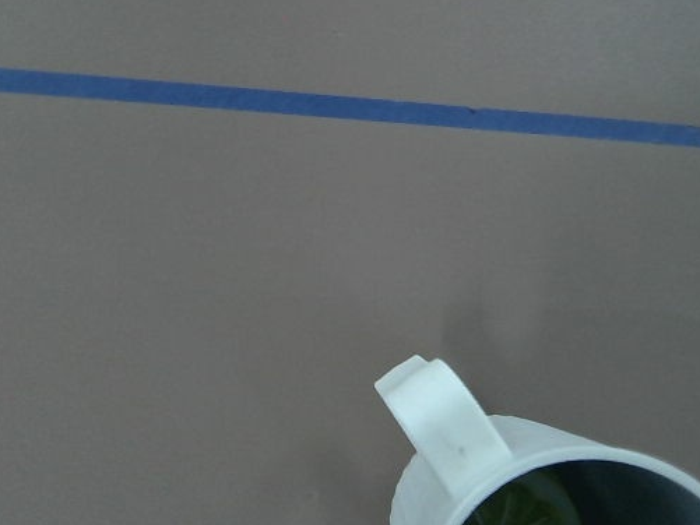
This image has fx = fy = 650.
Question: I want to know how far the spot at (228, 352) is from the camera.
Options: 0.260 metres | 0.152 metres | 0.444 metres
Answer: 0.260 metres

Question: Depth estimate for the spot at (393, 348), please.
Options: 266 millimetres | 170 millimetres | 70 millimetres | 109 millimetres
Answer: 266 millimetres

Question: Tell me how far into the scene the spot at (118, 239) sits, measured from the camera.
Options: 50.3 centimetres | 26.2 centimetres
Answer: 26.2 centimetres

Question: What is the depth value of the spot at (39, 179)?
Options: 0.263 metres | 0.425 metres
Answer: 0.263 metres

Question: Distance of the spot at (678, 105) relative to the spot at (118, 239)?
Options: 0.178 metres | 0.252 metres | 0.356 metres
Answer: 0.252 metres

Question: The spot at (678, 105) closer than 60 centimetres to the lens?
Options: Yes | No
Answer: Yes

